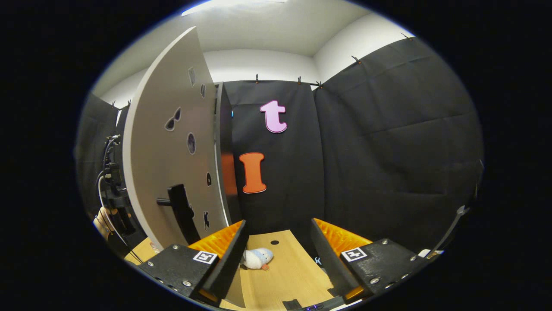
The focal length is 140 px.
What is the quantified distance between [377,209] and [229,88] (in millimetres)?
1476

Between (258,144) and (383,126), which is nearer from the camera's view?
(383,126)

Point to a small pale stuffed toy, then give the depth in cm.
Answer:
(257, 258), 51.2 cm

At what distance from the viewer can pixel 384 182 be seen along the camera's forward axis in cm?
59.0

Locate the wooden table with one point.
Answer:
[289,272]

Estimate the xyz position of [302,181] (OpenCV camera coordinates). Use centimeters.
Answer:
(20.6, 20.8, 106.9)

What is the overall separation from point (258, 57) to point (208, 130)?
2.231 metres

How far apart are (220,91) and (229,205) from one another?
501 mm

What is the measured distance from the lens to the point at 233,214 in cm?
51.1

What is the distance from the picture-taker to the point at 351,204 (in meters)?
0.831

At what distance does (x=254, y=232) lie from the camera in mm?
983

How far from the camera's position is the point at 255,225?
98.8 centimetres

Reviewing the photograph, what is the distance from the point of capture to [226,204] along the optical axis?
1.441 ft

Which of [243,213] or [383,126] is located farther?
[243,213]

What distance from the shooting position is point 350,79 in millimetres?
757

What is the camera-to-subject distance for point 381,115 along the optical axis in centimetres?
58.3

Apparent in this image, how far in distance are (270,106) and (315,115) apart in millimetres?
400

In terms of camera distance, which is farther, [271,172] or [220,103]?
[271,172]

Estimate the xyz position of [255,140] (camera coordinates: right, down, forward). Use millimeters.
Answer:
(-161, -152, 1019)
